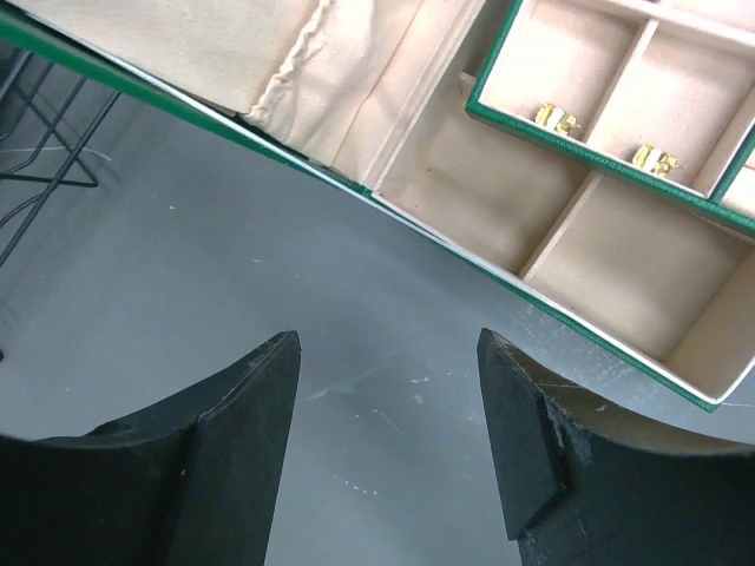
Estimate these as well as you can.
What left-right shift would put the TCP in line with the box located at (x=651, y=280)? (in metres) 0.133 m right or so.
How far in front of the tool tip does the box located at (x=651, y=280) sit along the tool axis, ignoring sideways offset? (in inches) About 2.7 in.
